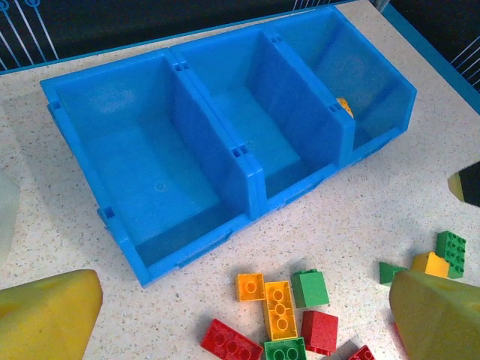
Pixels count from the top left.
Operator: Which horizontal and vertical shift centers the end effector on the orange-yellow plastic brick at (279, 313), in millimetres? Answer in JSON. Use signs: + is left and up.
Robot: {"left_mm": -43, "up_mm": -229}
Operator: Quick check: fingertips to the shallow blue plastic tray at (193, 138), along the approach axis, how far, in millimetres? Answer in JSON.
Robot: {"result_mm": 313}
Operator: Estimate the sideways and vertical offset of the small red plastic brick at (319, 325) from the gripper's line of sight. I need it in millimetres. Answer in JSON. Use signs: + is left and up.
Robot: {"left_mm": -88, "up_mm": -232}
